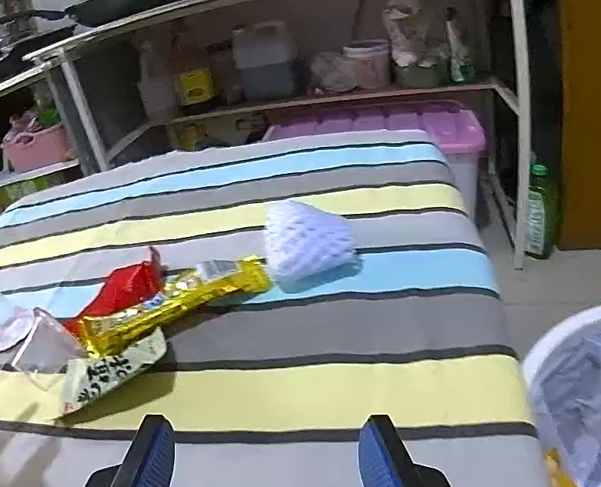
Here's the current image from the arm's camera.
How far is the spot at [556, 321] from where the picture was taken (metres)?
around 0.920 meters
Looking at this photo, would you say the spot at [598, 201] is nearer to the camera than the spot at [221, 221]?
no
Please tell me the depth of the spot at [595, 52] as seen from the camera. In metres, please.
around 0.845 meters
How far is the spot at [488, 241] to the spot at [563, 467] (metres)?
around 0.943 meters
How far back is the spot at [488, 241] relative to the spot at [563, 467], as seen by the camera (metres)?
around 0.881 meters
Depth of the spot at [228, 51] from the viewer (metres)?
around 1.255 meters
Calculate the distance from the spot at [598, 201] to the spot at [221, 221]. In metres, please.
around 1.025 meters
